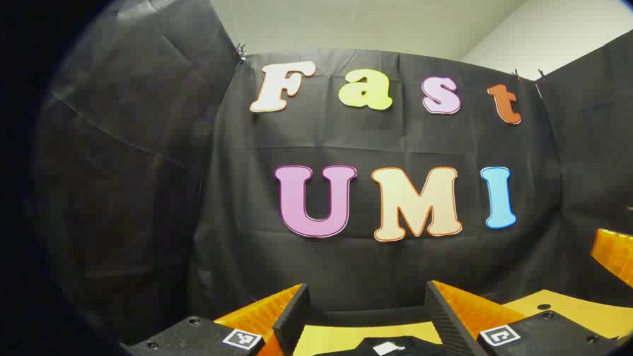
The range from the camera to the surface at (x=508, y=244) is 593 millimetres.
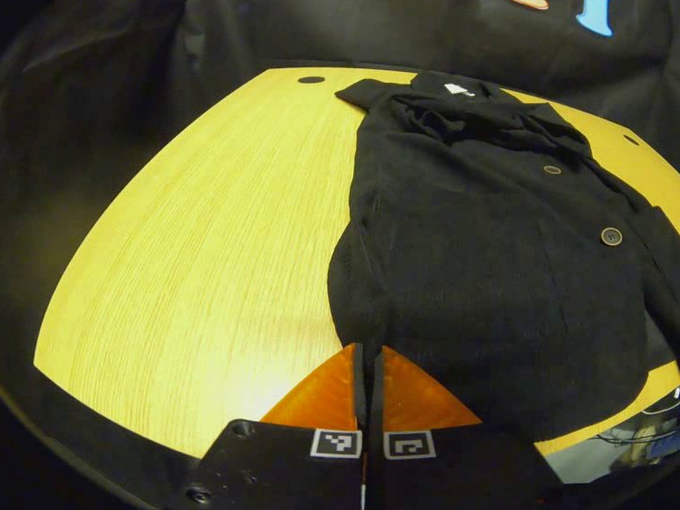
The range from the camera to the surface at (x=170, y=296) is 164 millimetres.
